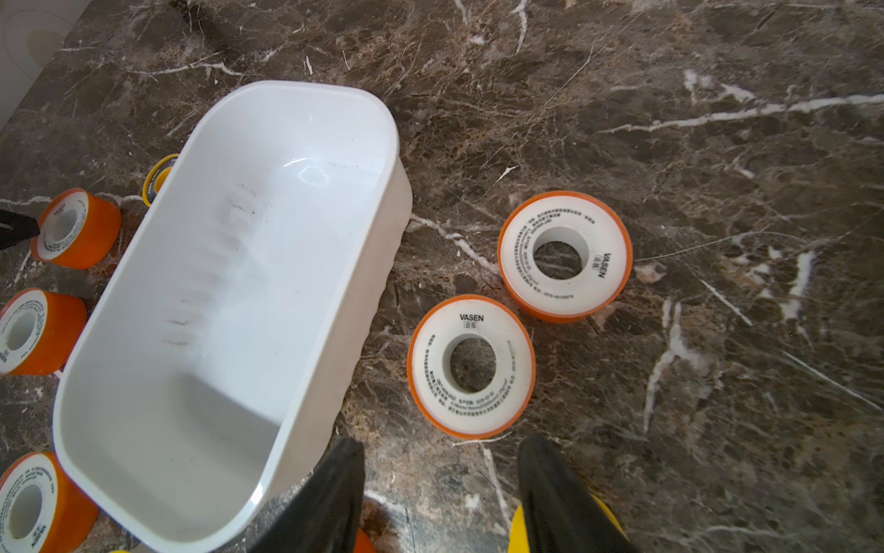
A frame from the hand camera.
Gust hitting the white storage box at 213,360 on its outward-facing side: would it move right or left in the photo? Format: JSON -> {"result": "right"}
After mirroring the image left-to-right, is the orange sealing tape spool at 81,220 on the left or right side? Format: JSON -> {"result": "right"}
